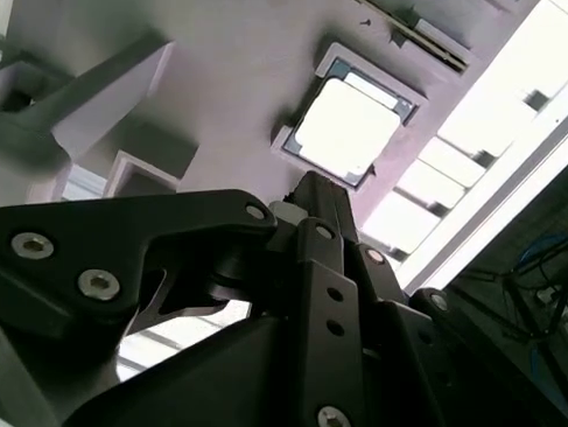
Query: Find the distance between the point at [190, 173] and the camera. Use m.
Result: Around 0.268 m
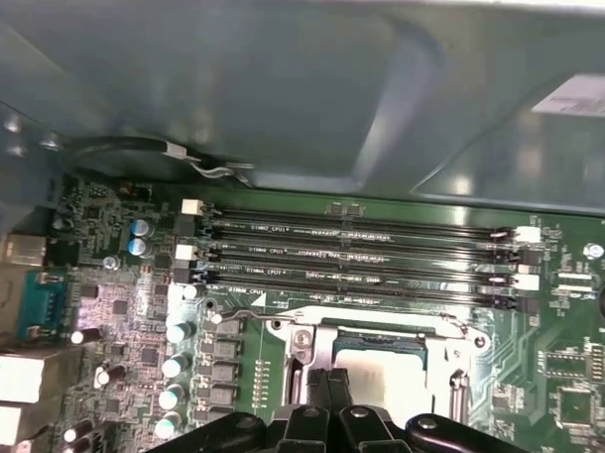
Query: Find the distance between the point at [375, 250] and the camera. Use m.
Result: Around 0.184 m
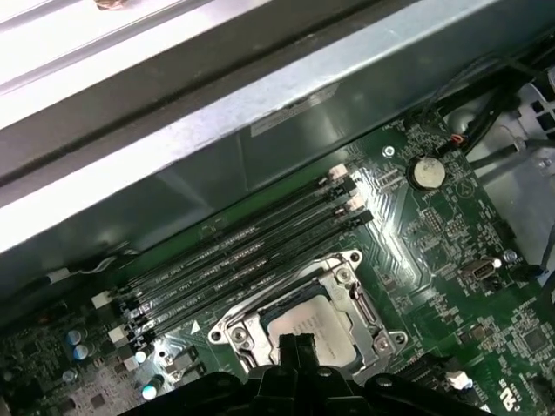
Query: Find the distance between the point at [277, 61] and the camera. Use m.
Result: Around 0.062 m
